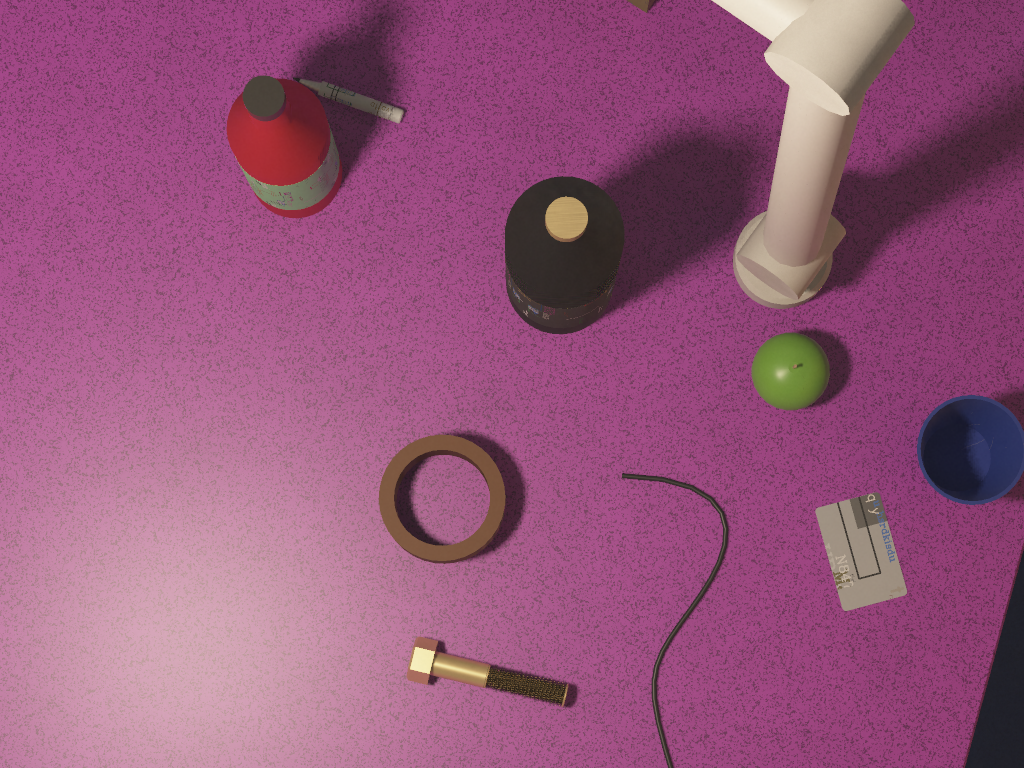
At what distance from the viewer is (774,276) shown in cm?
221.0

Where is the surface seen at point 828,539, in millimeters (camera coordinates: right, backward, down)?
(255, -2302, 125)

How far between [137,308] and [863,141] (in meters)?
0.61

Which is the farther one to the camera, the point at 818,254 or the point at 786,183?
the point at 818,254

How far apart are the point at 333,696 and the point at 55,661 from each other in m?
0.23

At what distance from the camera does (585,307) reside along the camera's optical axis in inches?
86.02

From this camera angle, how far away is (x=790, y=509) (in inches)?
90.77

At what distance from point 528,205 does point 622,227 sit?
0.07 meters

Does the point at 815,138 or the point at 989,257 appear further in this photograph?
the point at 989,257

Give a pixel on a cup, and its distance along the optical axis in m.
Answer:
(971, 449), 2.307 m

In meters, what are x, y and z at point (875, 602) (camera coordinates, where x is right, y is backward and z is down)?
(0.292, -2.297, 0.176)

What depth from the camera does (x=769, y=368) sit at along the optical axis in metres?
2.27

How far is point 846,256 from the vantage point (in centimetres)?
232.8

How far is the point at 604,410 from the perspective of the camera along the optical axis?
231.4 centimetres

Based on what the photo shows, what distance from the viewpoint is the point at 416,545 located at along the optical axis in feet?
7.40

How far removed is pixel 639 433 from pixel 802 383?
0.14 meters

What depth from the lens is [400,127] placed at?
2.34 metres
